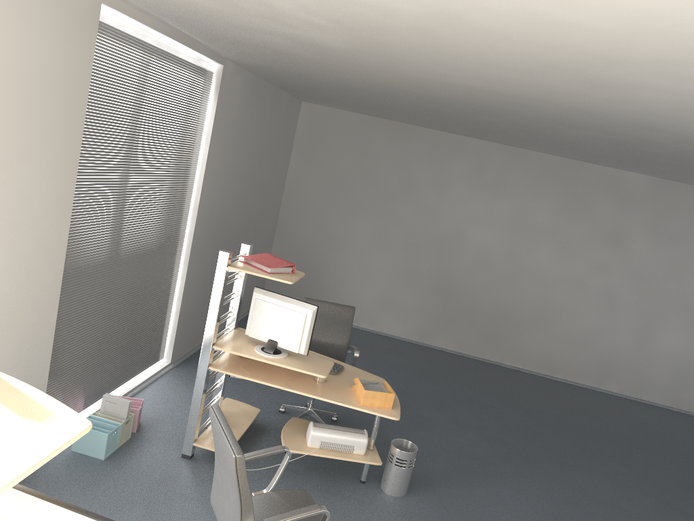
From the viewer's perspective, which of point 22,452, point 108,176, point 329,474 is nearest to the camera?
point 22,452

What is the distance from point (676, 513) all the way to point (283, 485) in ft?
11.5

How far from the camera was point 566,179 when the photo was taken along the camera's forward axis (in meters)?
8.07

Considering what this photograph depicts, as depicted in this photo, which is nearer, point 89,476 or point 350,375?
point 89,476

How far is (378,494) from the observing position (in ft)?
14.7

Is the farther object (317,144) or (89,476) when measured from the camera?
(317,144)

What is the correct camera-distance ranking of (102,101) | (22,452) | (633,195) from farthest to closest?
(633,195) → (102,101) → (22,452)

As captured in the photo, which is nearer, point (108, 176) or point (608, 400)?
point (108, 176)

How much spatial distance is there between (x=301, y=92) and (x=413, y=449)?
4.37 m

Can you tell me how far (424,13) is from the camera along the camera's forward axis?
7.88 ft

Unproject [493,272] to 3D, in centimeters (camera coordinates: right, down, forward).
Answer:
(204, 17, 838)

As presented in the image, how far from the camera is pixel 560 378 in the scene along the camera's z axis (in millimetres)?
8424

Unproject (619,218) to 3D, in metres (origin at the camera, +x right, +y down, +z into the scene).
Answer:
(3.65, -0.57, 8.04)

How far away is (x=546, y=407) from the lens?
23.7 feet

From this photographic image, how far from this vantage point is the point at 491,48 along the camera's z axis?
108 inches

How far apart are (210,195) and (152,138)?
1305mm

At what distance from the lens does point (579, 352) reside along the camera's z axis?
8.35m

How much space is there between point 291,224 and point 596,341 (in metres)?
4.57

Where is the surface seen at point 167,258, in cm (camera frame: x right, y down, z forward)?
(-162, -2, 543)

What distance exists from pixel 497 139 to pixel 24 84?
5.73 m

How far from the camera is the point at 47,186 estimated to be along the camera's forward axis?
340 centimetres

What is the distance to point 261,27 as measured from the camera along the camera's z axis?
11.5 ft

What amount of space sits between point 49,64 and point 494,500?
4327 mm
